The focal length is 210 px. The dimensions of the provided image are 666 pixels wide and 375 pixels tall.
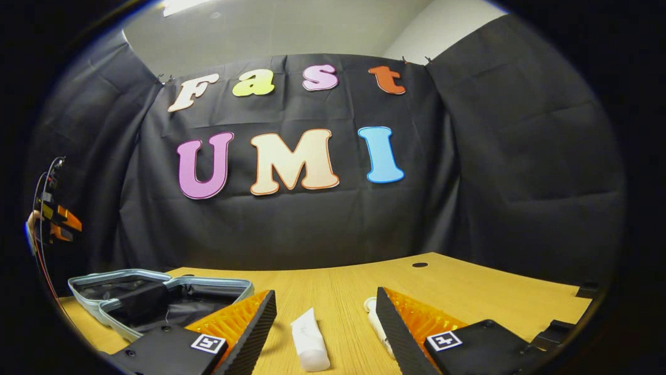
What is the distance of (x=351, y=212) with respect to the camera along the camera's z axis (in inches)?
34.05

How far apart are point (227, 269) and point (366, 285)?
0.620 meters

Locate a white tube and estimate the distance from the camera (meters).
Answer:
(309,348), 0.187 meters

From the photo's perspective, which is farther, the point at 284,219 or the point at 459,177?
the point at 459,177

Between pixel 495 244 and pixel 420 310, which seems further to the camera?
pixel 495 244

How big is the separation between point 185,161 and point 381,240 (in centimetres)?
103.8

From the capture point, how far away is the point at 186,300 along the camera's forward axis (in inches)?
12.84

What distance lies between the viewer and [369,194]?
0.895 metres

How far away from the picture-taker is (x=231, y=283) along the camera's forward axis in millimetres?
374

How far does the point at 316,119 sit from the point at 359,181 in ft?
1.385

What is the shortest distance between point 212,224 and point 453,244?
122.5cm

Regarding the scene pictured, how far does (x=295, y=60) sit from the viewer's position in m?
1.107

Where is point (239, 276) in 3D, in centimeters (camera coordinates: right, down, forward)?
(-36.1, 38.1, 64.9)

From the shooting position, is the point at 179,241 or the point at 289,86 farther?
the point at 289,86

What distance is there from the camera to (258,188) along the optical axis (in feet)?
2.758

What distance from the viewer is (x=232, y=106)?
93.2 cm

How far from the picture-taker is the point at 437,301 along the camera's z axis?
0.332 meters

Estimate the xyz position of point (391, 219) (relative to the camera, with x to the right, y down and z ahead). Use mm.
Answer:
(267, 157, 876)

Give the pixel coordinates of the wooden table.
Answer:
[490,289]
